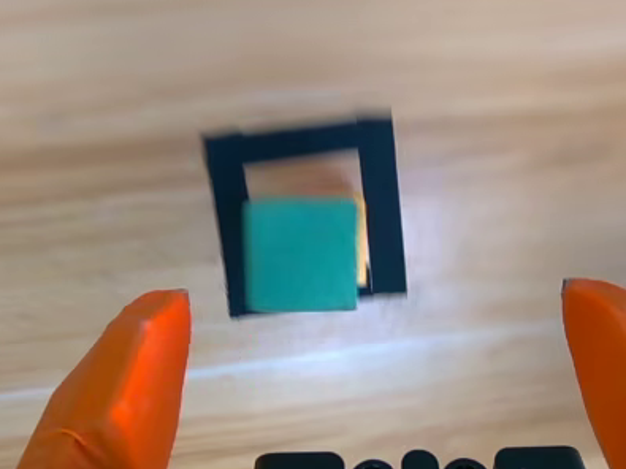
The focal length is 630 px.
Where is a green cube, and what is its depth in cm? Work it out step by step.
Pixel: (300, 236)
Edges: (300, 197), (300, 311)
Size in the image = 311 - 197 = 114 px
Real size: about 5.4 cm
Distance = focal length * real size / size in the image = 630 * 5.4 / 114 = 29.8 cm
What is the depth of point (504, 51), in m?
0.335
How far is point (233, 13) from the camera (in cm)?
32.2
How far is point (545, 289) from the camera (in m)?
0.364
